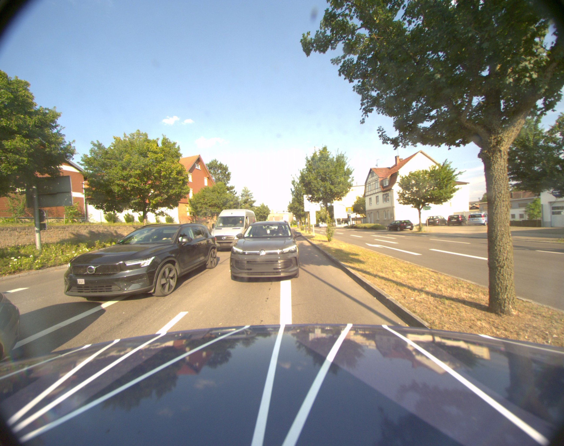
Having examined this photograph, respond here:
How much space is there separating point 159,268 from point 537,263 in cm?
1163

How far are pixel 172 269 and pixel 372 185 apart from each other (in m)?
41.6

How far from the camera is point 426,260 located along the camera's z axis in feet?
26.2

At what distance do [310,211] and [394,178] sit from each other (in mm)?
20874

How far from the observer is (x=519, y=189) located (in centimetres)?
1252

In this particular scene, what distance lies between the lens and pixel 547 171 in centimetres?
1083

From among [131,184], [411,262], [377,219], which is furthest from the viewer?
[377,219]

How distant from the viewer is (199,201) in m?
24.2

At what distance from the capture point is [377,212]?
38770mm

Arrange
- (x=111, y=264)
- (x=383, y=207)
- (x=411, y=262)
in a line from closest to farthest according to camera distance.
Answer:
(x=111, y=264)
(x=411, y=262)
(x=383, y=207)

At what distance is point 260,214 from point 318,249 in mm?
39590

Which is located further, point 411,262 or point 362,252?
point 362,252

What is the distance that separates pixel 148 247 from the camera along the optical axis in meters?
5.83

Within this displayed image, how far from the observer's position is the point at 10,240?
45.3 feet

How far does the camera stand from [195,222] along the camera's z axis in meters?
34.1

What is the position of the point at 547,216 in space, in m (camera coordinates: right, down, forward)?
(28.90, -0.98, 21.68)

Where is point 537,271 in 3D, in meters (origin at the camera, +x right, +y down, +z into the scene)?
(7.52, 1.36, 5.86)

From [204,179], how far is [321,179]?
31789 millimetres

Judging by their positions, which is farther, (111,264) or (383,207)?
(383,207)

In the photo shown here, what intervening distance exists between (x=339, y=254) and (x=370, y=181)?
3647 centimetres

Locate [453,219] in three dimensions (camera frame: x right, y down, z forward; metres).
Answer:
(23.14, -0.73, 26.86)

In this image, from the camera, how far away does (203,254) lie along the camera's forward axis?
21.2 ft
